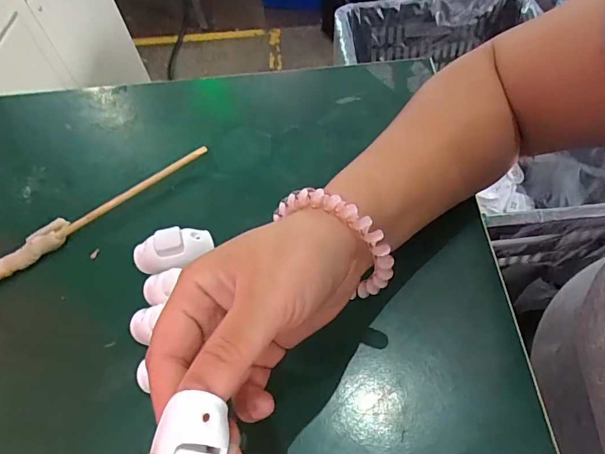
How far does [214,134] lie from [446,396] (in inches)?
11.09

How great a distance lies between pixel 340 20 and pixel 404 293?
0.64 m

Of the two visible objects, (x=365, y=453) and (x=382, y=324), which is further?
(x=382, y=324)

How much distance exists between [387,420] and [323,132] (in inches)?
9.64

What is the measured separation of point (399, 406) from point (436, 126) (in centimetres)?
16.9

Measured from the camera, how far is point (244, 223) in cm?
34.6

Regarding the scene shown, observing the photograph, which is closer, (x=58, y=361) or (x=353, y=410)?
(x=353, y=410)

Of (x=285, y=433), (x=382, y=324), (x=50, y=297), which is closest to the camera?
(x=285, y=433)

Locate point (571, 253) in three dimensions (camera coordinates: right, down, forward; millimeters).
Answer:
(354, 34, 542)

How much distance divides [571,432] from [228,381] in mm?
228

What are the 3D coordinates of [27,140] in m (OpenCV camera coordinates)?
(-0.242, -0.076, 0.425)

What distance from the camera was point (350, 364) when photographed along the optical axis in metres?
0.26

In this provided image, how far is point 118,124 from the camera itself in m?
0.42

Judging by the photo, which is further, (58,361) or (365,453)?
(58,361)

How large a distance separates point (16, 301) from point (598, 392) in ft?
1.21

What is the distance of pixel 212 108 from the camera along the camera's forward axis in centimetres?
41.7

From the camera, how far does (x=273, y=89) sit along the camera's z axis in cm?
42.3

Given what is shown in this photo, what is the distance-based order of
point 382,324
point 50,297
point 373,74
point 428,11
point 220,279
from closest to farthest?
point 220,279 < point 382,324 < point 50,297 < point 373,74 < point 428,11

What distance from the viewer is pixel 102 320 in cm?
30.6

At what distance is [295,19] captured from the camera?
6.931 feet

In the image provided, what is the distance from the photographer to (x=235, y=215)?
350mm

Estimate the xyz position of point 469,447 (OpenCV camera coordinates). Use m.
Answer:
(0.094, 0.124, 0.232)

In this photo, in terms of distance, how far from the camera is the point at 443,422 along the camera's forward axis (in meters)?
0.24
